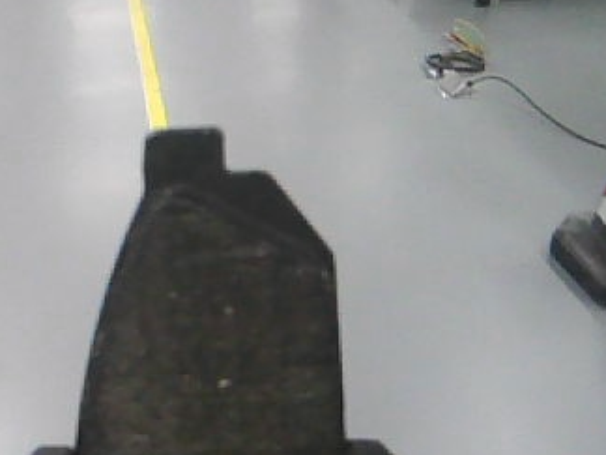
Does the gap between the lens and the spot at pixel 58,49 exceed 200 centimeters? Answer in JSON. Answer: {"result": true}
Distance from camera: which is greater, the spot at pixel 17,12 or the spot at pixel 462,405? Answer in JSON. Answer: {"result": "spot at pixel 17,12"}
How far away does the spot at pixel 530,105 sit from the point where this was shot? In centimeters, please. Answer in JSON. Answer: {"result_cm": 283}
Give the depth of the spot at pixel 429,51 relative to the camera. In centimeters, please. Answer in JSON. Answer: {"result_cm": 327}
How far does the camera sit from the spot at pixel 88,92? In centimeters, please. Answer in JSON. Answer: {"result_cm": 289}
